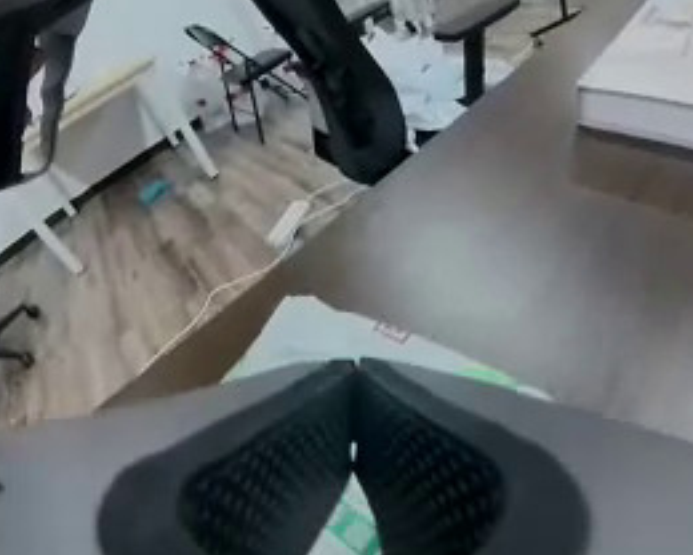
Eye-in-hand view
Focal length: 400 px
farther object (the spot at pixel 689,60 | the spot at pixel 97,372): spot at pixel 97,372
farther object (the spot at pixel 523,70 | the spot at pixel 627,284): spot at pixel 523,70
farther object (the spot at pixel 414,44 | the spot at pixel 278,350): spot at pixel 414,44
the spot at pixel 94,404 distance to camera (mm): 1376
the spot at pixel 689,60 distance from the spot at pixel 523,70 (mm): 177
